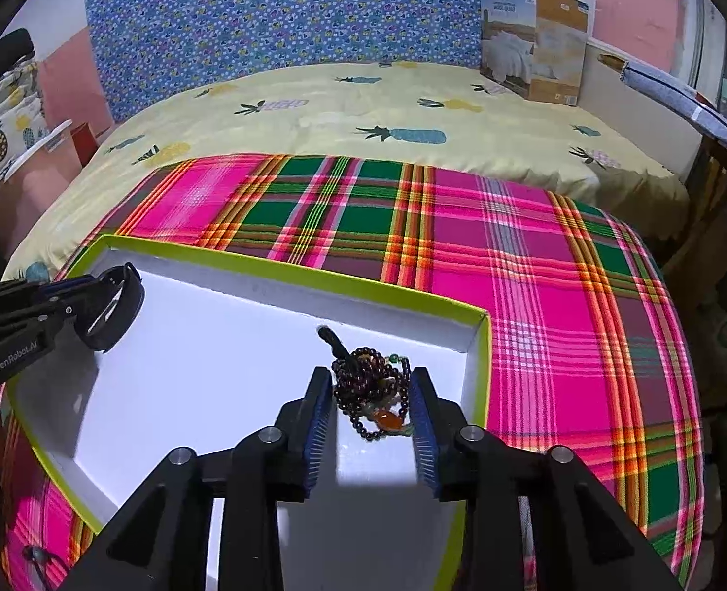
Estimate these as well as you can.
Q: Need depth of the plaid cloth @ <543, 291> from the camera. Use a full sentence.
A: From the viewpoint of this photo, the plaid cloth @ <543, 291> is 171 mm away.
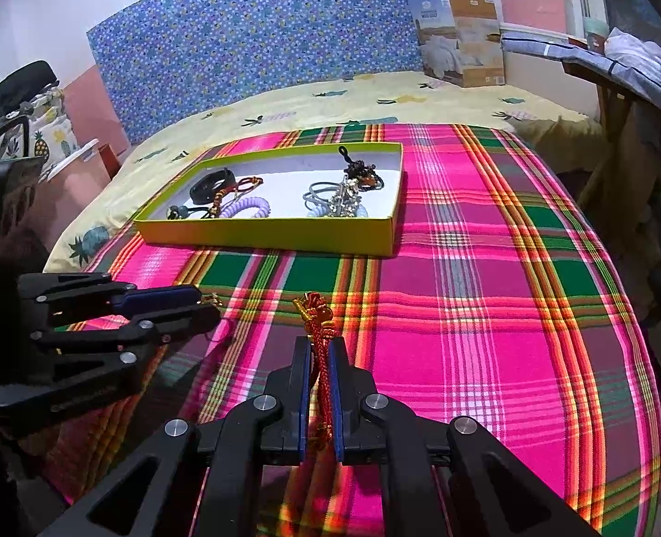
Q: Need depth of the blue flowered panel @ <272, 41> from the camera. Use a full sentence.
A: From the viewpoint of this photo, the blue flowered panel @ <272, 41> is 1088 mm away.
